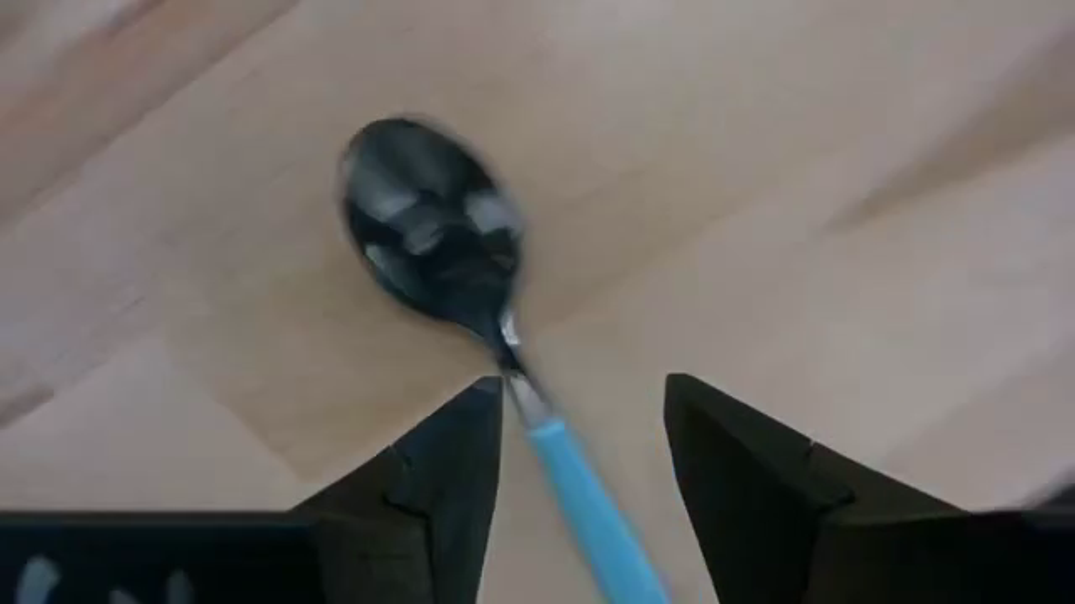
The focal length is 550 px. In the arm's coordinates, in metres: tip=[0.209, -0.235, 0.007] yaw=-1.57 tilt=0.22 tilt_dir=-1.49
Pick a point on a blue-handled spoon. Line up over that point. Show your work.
Blue-handled spoon: at (504, 361)
Going straight down, the gripper lands at: (559, 352)
Offset right in the picture ≈ -0.014 m
Offset up in the picture ≈ 0.000 m
Picture right, in the arm's axes = (cos(yaw), sin(yaw)) = (cos(-1.57), sin(-1.57)) = (0.001, -1.000)
Picture up, in the arm's axes = (-sin(yaw), cos(yaw)) = (1.000, 0.001)
Move = offset right * picture right + offset up * picture up = -0.014 * (0.001, -1.000) + 0.000 * (1.000, 0.001) = (0.000, 0.014) m
Goal = tip + move = (0.209, -0.235) + (0.000, 0.014) = (0.209, -0.221) m
Distance to move = sqrt(0.000^2 + 0.014^2) = 0.014 m
Lined up already (within 0.02 m)? 0.014 < 0.02, so yes
